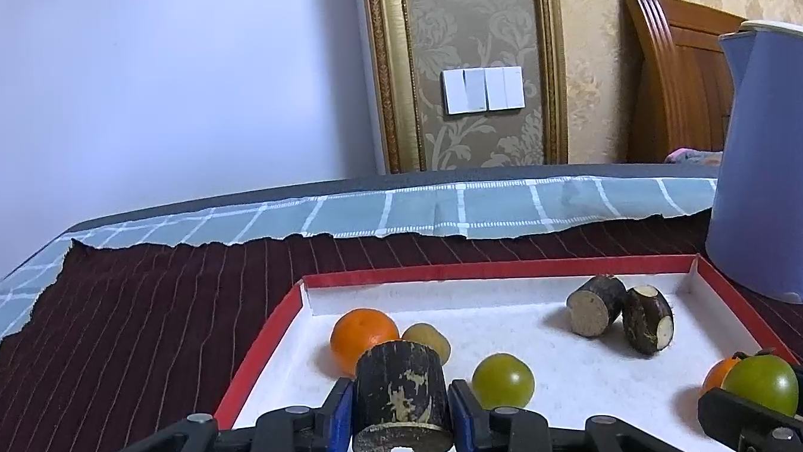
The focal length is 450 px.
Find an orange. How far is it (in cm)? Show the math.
Pixel: (364, 327)
Edges: (334, 358), (385, 314)
Apparent size = √((385 − 334)² + (358 − 314)²) = 67 px
Actual size ≈ 4.0 cm
Distance = focal length × actual size ÷ apparent size = 450 × 4.0 ÷ 67 = 26.9 cm
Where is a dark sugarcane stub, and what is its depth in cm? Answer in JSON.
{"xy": [400, 405], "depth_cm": 13.0}
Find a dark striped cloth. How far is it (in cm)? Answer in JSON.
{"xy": [139, 338], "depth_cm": 33.7}
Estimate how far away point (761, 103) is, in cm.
25.0
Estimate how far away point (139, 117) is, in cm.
78.7
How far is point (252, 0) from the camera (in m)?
0.731
